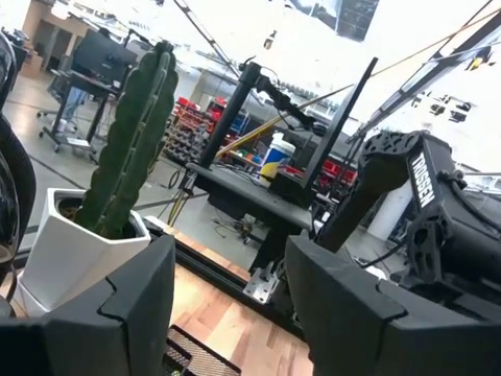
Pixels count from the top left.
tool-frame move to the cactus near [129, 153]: 9.3 cm left / 3.6 cm down / 28.6 cm forward.
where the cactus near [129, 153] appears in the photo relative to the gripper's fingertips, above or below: Above.
